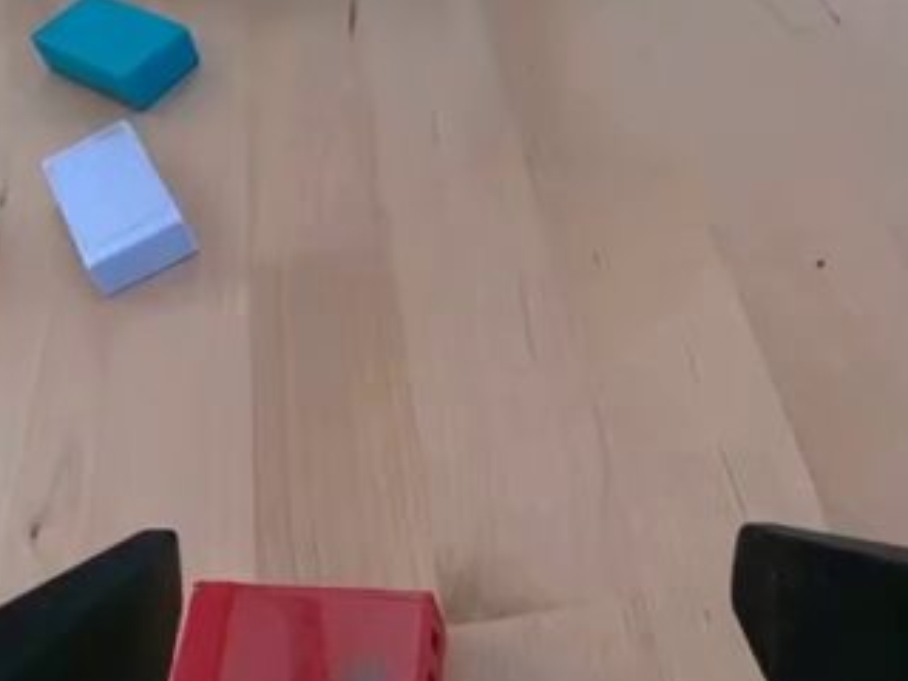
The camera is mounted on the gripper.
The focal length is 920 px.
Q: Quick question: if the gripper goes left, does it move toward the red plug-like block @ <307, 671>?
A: yes
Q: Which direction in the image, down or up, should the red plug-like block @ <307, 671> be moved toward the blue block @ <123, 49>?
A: up
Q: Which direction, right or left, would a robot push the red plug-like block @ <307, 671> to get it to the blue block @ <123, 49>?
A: left
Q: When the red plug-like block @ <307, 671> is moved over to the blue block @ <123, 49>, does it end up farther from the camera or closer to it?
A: farther
